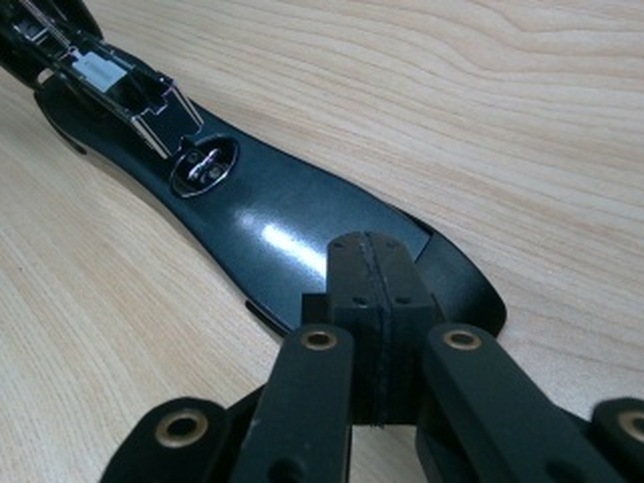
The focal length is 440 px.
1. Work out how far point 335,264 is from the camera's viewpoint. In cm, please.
Roughly 8.8 centimetres from the viewpoint.
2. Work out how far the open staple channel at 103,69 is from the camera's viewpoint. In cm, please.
Roughly 15.7 centimetres from the viewpoint.
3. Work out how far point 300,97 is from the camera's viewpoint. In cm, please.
Roughly 18.7 centimetres from the viewpoint.
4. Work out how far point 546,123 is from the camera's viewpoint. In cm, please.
Roughly 14.4 centimetres from the viewpoint.
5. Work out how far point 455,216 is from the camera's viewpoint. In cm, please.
Roughly 13.6 centimetres from the viewpoint.
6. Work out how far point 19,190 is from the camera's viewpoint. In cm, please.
Roughly 21.0 centimetres from the viewpoint.
